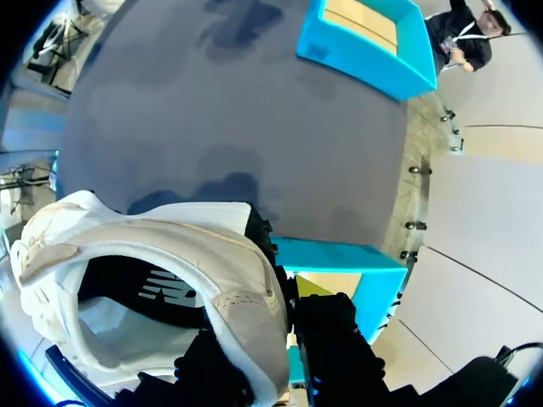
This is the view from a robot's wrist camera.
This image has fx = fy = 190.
What's the camera's distance to the spot at column 169, row 225?
[a] 8.9cm
[b] 17.9cm
[a] 8.9cm
What's the camera's distance to the spot at column 249, row 96?
[a] 20.1cm
[b] 33.9cm
[b] 33.9cm
What's the camera's distance to the spot at column 384, row 140?
[a] 19.6cm
[b] 39.5cm
[b] 39.5cm
What's the camera's distance to the spot at column 199, row 87?
[a] 32.1cm
[b] 14.9cm
[a] 32.1cm
What's the camera's distance to the spot at column 410, row 186?
[a] 81.3cm
[b] 131.5cm
[b] 131.5cm
What's the camera's distance to the spot at column 242, row 291?
[a] 13.8cm
[b] 56.0cm
[c] 27.8cm
[d] 6.8cm
[d] 6.8cm
